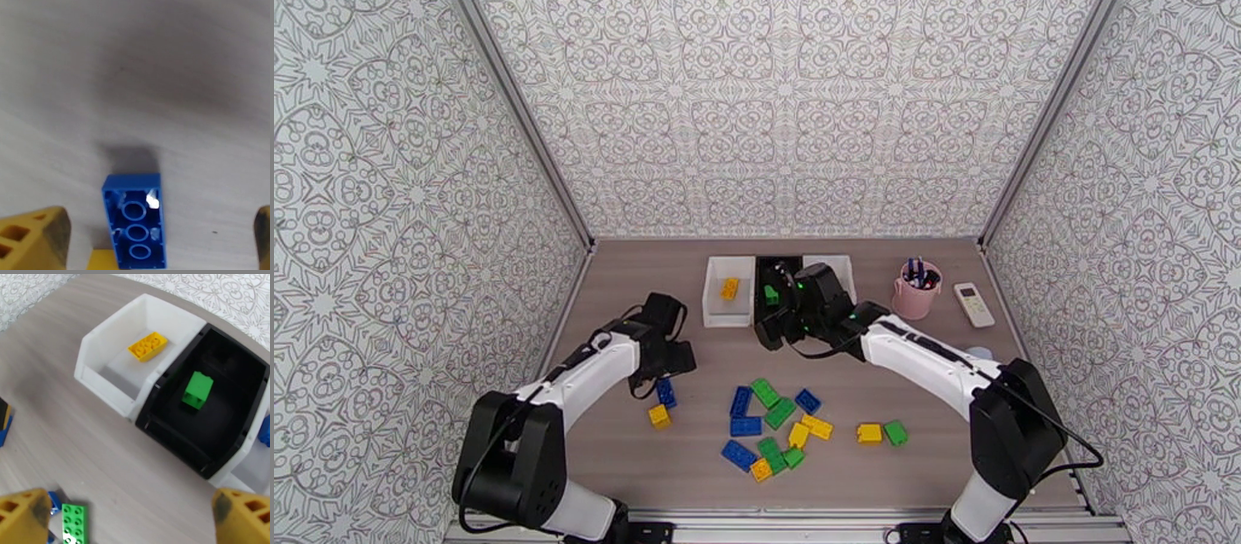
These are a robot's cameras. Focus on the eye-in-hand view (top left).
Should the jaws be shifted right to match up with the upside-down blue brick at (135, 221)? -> No
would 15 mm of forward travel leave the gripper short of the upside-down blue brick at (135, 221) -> Yes
